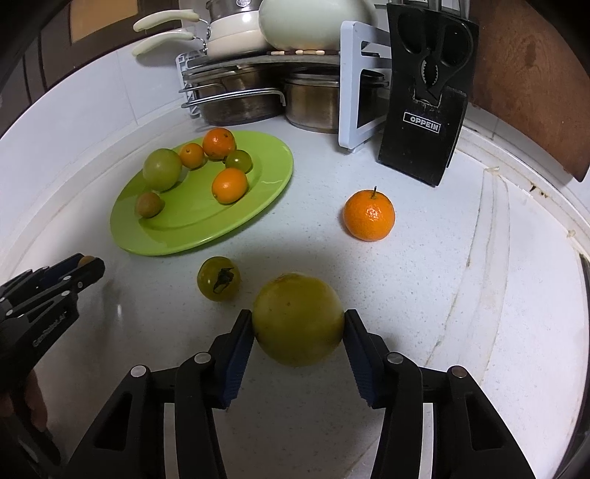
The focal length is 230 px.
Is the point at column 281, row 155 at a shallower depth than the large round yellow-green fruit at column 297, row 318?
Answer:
No
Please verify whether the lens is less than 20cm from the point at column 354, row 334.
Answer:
Yes
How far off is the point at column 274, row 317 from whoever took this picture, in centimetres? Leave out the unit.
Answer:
9.7
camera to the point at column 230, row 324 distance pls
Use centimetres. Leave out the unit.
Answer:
14.1
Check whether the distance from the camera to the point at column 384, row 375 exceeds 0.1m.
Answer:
No
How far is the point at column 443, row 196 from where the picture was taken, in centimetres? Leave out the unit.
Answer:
21.4
